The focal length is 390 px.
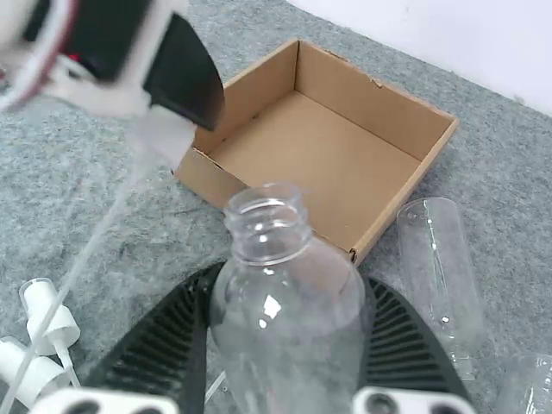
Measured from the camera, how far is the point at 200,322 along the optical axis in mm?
110

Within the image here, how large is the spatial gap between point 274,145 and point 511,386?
26.6 centimetres

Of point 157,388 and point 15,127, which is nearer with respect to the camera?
point 157,388

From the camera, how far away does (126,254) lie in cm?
28.3

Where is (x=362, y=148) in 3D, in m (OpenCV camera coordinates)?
(0.078, -0.059, 0.384)

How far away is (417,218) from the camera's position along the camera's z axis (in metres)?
0.297

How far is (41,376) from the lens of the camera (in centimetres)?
20.0

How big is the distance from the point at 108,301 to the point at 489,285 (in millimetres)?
279

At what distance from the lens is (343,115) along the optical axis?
1.325ft

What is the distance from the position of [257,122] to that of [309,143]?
2.27 inches

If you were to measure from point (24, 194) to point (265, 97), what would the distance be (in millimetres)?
229

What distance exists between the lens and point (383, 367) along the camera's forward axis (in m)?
0.092

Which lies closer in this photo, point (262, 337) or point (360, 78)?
point (262, 337)

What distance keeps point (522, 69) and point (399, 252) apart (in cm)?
31.4

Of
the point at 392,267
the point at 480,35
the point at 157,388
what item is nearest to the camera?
the point at 157,388

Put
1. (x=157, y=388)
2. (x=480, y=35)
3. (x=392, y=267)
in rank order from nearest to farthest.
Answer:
(x=157, y=388)
(x=392, y=267)
(x=480, y=35)

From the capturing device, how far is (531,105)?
1.536 feet

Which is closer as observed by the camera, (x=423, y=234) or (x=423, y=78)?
(x=423, y=234)

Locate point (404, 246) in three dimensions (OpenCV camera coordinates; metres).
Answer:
(0.088, 0.028, 0.285)

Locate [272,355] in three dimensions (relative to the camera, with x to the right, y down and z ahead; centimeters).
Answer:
(-0.3, 4.0, 10.7)

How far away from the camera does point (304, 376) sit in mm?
108

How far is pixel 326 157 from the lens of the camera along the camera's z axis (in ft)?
1.231

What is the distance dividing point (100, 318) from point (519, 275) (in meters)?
0.313
